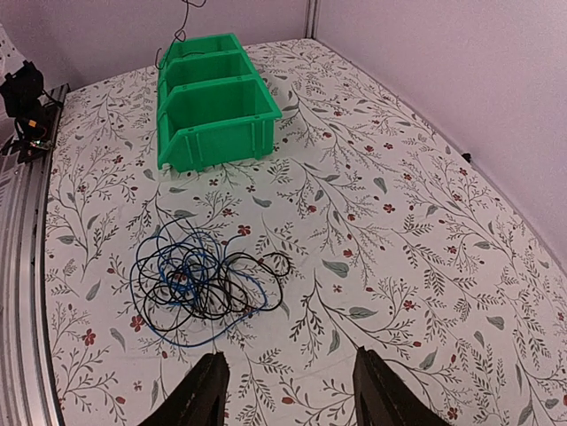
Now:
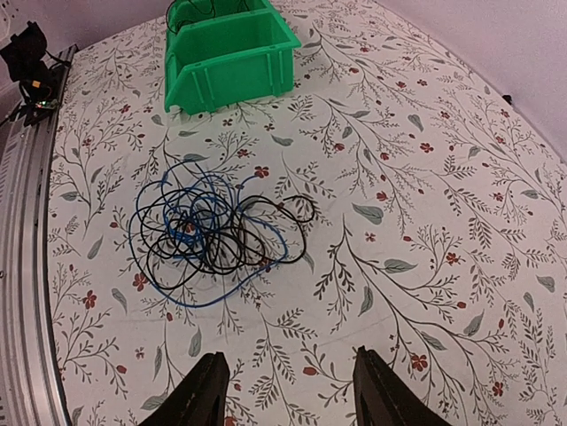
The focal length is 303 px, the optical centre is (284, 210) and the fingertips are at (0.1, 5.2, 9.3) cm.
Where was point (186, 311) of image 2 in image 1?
[179, 350]
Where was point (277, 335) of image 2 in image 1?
[259, 371]
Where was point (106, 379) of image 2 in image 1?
[106, 409]
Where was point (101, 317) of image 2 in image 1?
[100, 353]
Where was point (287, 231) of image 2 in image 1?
[266, 283]
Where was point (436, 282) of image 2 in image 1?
[394, 325]
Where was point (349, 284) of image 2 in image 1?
[319, 328]
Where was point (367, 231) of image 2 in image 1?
[334, 283]
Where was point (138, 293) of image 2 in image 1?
[135, 333]
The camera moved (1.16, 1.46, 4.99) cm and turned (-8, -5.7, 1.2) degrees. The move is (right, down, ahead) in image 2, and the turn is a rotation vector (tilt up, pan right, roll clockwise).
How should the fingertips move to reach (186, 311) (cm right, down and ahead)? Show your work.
Match in image 1: (179, 350)
Lens distortion: too large to triangulate
Estimated depth ≈ 24.9 cm
Right of the camera ≈ -8.7 cm
Down from the camera ≈ 8.9 cm
From the fingertips = (right, down, depth) - fingertips = (-8.7, 8.9, 24.9) - (0.1, 5.2, 9.3) = (-8.8, 3.7, 15.6) cm
If I closed now, would that point be between the fingertips? no
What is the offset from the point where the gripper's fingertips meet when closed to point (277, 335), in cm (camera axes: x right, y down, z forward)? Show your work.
Match in image 1: (259, 371)
Lens distortion: too large to triangulate
Estimated depth ≈ 23.7 cm
Right of the camera ≈ -0.6 cm
Down from the camera ≈ 10.4 cm
From the fingertips = (right, down, depth) - fingertips = (-0.6, 10.4, 23.7) - (0.1, 5.2, 9.3) = (-0.7, 5.2, 14.4) cm
If I closed now, would that point be between the fingertips? no
